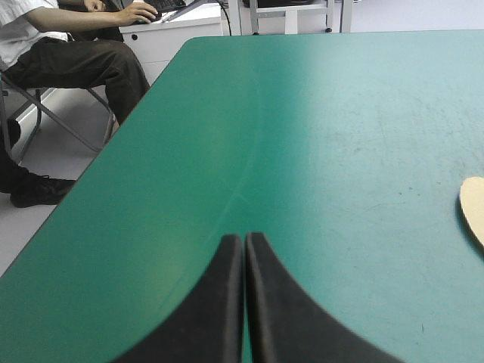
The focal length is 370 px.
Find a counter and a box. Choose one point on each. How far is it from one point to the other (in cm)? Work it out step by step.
Counter: at (152, 113), depth ≈ 53.2 cm
Box: at (473, 208), depth ≈ 34.7 cm
Offset across the image ≈ 35.6 cm
Depth offset = 53.2 - 34.7 = 18.5 cm
Distance = √(offset across the image² + depth offset²) = √(35.6² + 18.5²) = 40.1 cm
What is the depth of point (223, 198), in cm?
38.5
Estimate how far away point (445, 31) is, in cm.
67.4
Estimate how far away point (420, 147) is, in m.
0.424
